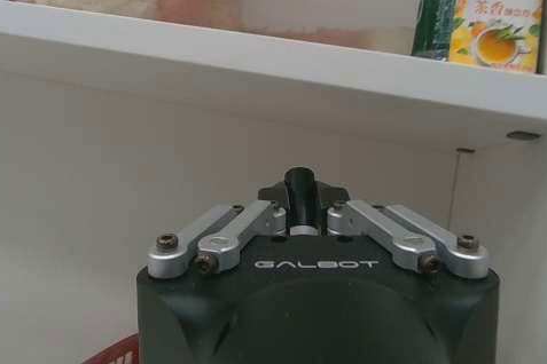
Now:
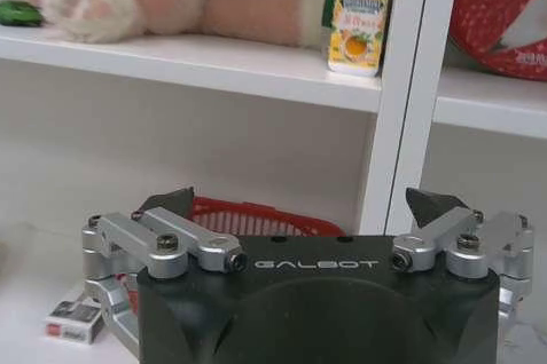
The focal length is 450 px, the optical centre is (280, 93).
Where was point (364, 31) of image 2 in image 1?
[510, 23]
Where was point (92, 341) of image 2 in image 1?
out of view
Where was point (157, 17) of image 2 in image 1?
hidden
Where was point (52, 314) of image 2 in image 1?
out of view
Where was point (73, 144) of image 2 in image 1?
[20, 238]
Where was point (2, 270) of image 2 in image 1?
out of view
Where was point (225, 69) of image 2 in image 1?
[294, 43]
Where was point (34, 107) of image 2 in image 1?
out of view
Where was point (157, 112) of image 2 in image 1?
[147, 198]
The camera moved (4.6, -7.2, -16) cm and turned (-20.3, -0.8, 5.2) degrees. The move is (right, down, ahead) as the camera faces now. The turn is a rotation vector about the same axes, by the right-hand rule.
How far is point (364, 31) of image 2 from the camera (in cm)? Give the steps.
Match in image 1: (510, 23)
Lens distortion: small
Without the rotation = (510, 23) rotated by (20.3, 0.8, -5.2) degrees = (535, -185)
Disparity in y = -185 - 31 = -216 px
Pixels from centre = -185 - 93 = -278 px
Depth = (focal length * move down - pixels from centre * move ahead) / disparity = (450 * (-7.2) - (-278) * (-16)) / (-216) = (-3240 - 4448) / (-216) = -7688 / (-216) = 35.6 cm
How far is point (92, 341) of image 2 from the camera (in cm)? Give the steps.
Match in image 1: out of view, so can't triangulate
Depth by eye: about 49.9 cm
